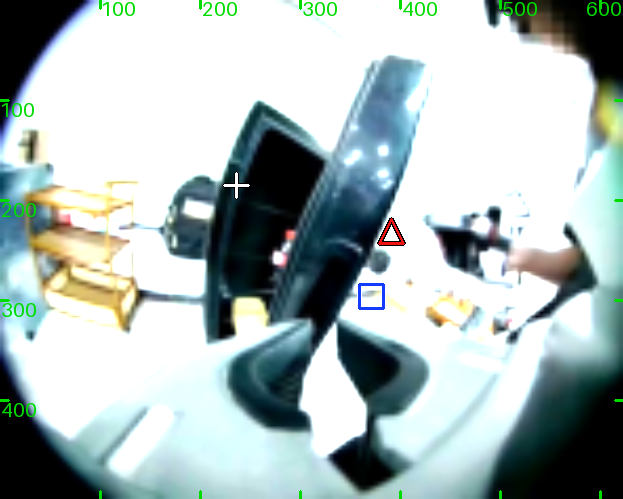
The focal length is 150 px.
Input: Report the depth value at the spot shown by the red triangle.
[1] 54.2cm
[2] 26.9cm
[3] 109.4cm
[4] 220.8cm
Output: 4
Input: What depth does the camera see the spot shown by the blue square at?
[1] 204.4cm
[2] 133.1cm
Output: 1
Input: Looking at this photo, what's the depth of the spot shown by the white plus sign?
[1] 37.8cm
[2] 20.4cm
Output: 2
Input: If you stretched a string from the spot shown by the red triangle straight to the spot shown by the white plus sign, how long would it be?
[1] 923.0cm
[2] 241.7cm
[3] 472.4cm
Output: 2
